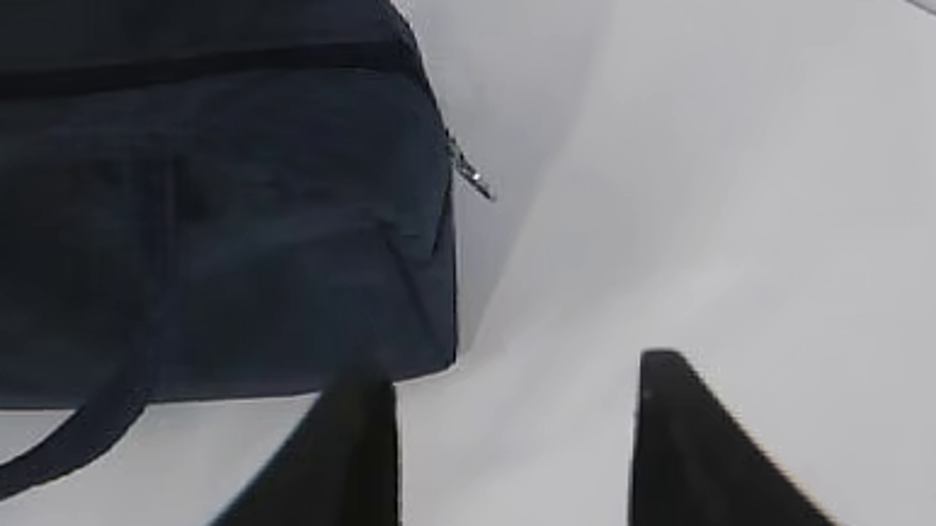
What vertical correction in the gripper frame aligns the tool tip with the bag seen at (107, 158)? down by 6.1 cm
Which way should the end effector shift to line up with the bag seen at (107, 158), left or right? left
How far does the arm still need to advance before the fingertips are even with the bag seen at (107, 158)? ~21.7 cm
